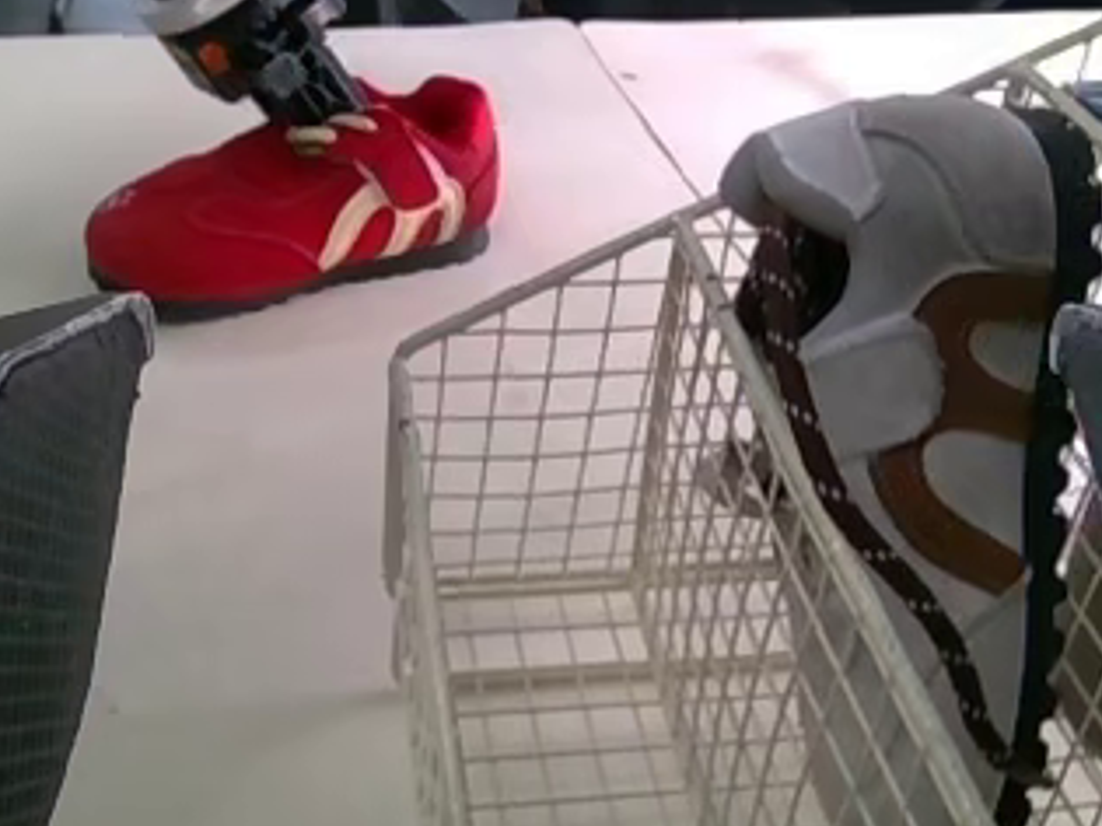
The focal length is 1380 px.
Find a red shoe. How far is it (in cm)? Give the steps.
Pixel: (386, 190)
Edges: (90, 249), (496, 156)
Size in pixels = √((496 - 90)² + (249 - 156)²) = 417 px
Real size ≈ 16.1 cm
Depth = focal length · real size / size in pixels = 1380 · 16.1 / 417 = 53.3 cm
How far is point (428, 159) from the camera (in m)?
0.528
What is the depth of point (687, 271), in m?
0.316
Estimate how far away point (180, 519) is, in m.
0.421
